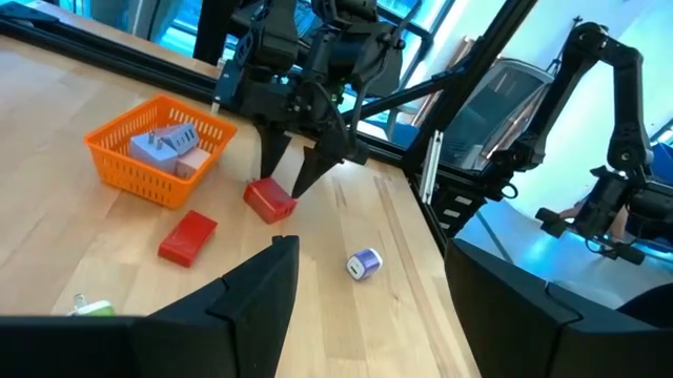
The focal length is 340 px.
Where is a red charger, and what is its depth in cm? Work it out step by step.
Location: (269, 200)
Edges: (252, 181), (287, 216)
Apparent span = sqrt((287 - 252)^2 + (216 - 181)^2) = 49 px
Actual span ≈ 6.6 cm
Distance = focal length * actual span / apparent span = 340 * 6.6 / 49 = 45.8 cm
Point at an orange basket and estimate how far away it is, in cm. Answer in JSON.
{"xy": [158, 147], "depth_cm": 37.5}
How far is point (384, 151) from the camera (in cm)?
75.6
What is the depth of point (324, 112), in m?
0.391
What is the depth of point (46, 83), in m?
0.462
